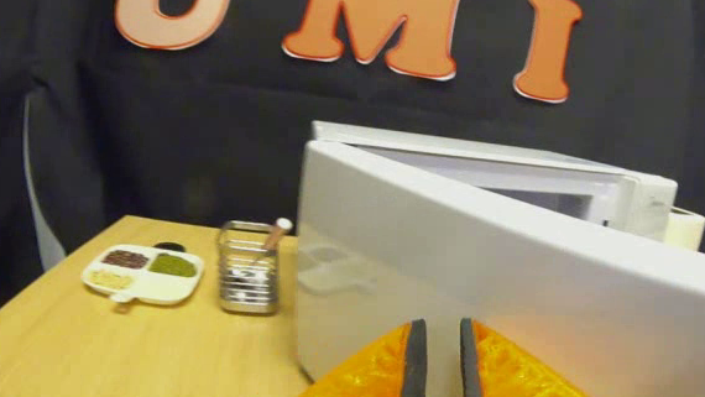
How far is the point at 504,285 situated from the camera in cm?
13.6

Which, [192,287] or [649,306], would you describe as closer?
[649,306]

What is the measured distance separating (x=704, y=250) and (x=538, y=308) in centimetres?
102.0

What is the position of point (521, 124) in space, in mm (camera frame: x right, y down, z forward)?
(389, -193, 841)

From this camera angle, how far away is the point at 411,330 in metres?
0.14

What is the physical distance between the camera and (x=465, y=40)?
76.8 cm

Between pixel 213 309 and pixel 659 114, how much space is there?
1.20 metres

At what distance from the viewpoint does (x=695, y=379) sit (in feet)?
0.23

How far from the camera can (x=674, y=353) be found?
7.8 cm

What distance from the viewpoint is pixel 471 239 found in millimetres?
150

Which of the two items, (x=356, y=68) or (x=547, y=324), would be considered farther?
(x=356, y=68)

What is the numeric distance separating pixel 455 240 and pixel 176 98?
767mm

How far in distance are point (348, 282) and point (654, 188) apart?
371mm

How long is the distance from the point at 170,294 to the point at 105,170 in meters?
0.52

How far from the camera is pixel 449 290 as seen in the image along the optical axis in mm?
161

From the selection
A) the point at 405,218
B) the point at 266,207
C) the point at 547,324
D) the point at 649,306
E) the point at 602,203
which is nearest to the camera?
the point at 649,306

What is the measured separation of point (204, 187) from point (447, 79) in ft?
1.92

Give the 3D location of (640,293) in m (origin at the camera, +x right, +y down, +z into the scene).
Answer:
(0.081, 0.035, 0.091)

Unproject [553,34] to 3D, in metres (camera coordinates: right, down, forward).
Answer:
(0.470, -0.446, 0.779)

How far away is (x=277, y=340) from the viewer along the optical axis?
0.43 metres

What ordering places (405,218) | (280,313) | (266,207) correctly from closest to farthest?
(405,218) < (280,313) < (266,207)

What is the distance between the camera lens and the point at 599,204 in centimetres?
36.2

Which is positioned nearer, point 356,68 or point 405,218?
point 405,218
